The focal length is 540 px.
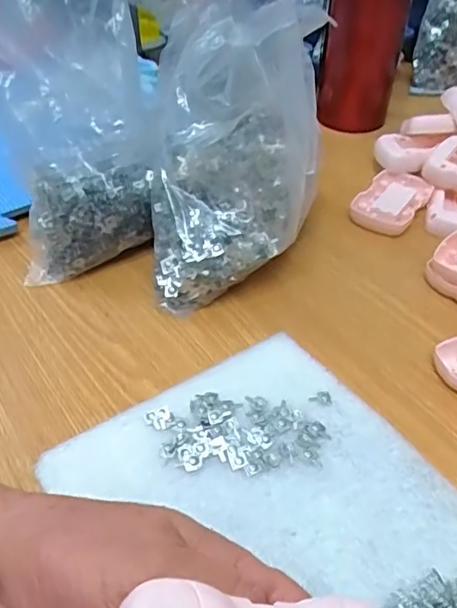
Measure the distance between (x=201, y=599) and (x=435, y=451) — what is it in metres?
0.224

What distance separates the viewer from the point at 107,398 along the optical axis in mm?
356

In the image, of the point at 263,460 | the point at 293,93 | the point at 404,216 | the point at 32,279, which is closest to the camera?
the point at 263,460

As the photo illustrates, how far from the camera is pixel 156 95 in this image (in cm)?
39.9

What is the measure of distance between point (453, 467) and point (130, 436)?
0.636 feet

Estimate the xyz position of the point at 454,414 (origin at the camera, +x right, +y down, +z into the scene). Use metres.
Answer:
(0.145, 0.071, 0.348)

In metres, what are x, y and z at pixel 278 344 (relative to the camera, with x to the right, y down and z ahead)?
(0.035, 0.028, 0.381)

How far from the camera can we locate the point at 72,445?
0.319m

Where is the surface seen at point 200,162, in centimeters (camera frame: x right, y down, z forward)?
(-2.2, -10.8, 41.7)

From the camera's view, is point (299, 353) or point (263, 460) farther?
point (299, 353)

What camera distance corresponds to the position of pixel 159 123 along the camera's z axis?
407mm

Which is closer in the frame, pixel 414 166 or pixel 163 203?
pixel 163 203

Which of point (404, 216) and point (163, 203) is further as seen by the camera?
point (404, 216)

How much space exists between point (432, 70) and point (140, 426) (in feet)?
2.063

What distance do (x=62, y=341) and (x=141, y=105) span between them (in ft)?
0.607

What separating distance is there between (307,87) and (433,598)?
338 millimetres

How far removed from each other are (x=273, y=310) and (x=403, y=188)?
212mm

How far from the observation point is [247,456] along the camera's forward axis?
314 mm

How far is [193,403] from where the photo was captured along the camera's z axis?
1.116ft

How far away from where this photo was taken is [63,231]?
42.6 centimetres

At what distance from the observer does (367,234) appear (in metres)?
0.496

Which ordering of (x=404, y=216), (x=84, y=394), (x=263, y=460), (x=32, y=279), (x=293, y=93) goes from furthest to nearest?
(x=404, y=216) > (x=32, y=279) > (x=293, y=93) > (x=84, y=394) > (x=263, y=460)

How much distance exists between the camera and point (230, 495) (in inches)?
11.73
